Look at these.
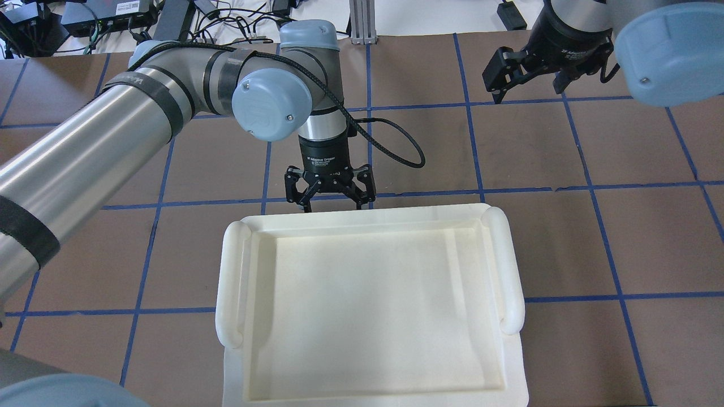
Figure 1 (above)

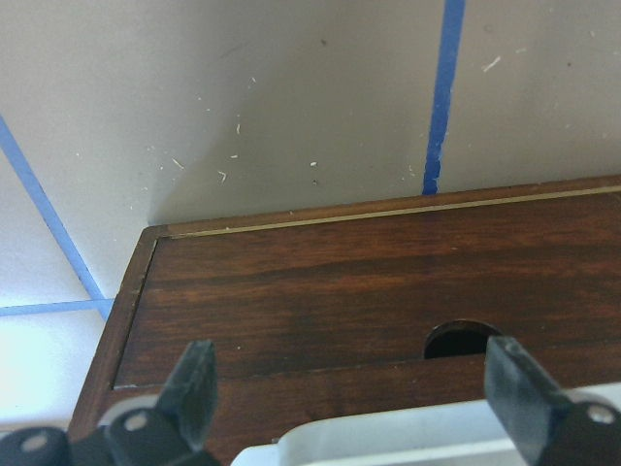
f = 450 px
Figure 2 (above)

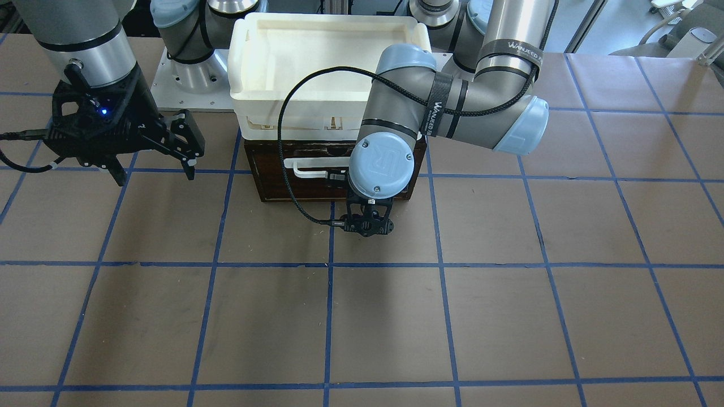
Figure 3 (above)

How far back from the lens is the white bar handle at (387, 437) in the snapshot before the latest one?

16.1 centimeters

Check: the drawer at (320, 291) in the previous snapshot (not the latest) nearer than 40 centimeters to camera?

yes

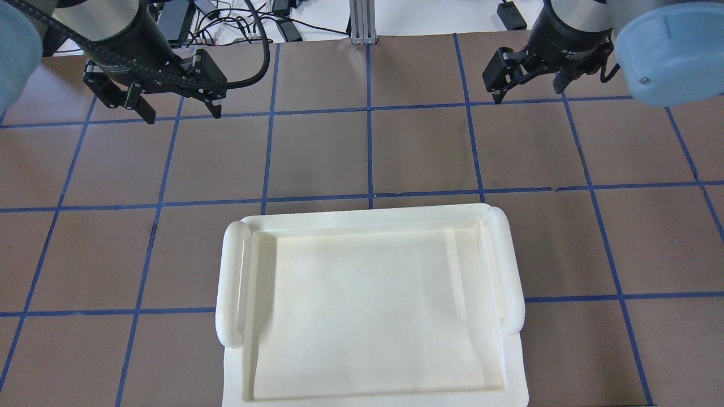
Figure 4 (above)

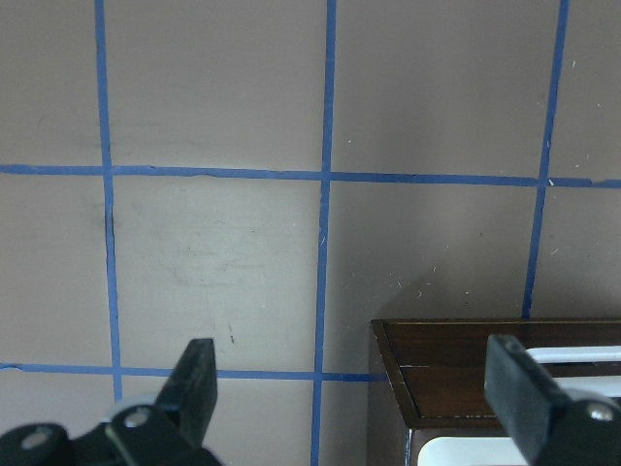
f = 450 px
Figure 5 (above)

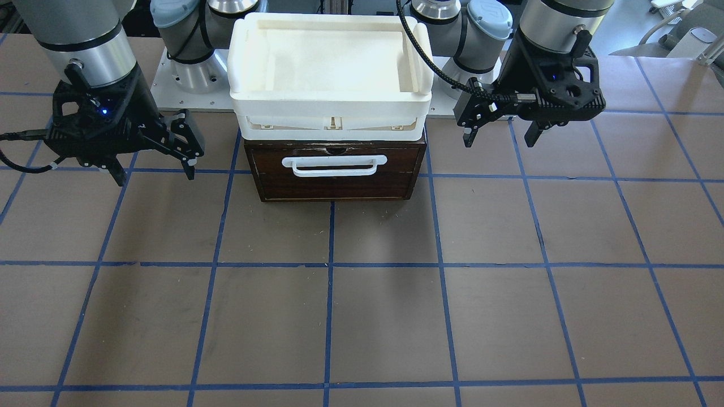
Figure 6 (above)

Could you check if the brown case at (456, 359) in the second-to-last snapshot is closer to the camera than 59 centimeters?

yes

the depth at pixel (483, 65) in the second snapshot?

23.0 centimeters

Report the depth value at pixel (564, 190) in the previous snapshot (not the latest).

49.7 centimeters

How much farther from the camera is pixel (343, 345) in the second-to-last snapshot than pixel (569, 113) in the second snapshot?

27.6 centimeters

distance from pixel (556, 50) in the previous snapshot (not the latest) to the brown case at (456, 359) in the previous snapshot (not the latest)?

33.5 centimeters

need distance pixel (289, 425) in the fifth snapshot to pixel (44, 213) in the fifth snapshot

37.1 centimeters

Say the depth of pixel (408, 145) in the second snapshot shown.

25.9 centimeters

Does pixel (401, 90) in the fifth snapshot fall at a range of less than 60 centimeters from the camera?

yes

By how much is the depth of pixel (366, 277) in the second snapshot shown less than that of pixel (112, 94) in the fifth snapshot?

23.9 centimeters

